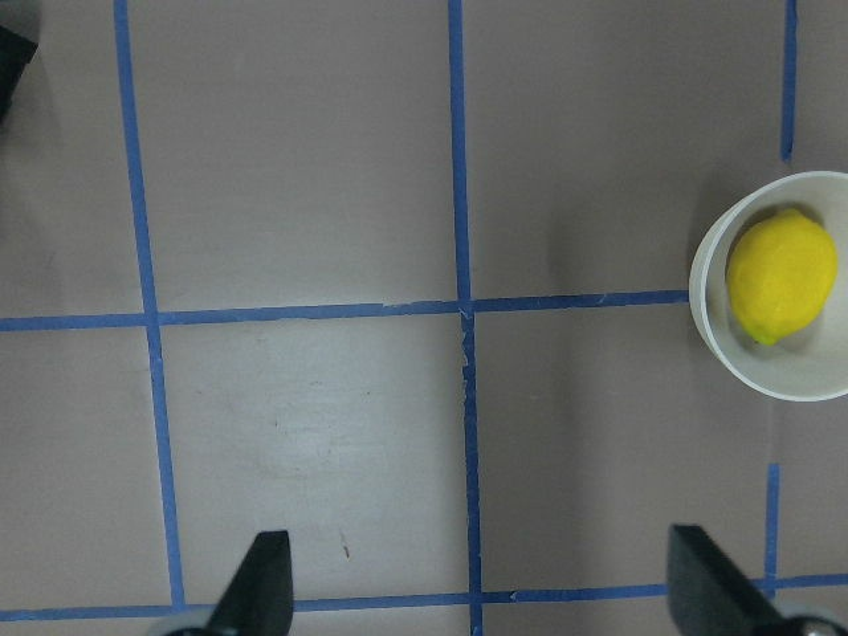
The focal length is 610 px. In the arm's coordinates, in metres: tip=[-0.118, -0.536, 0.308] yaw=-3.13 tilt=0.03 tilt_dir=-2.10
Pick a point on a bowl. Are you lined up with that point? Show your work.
Bowl: pixel (796, 376)
Going straight down, the gripper lands at: (439, 360)
Error right in the image ≈ 0.250 m
Error up in the image ≈ -0.012 m
Image right, in the arm's axes = (cos(yaw), sin(yaw)) = (cos(-3.13), sin(-3.13)) = (-1.000, -0.012)
Image up, in the arm's axes = (-sin(yaw), cos(yaw)) = (0.012, -1.000)
Move = error right * image right + error up * image up = 0.250 * (-1.000, -0.012) + (-0.012) * (0.012, -1.000) = (-0.250, 0.009) m
New position = tip + move = (-0.118, -0.536) + (-0.250, 0.009) = (-0.368, -0.527) m
Length of the move = sqrt((-0.250)^2 + 0.009^2) = 0.250 m
Lined up (within 0.02 m)? 0.250 >= 0.02, so no
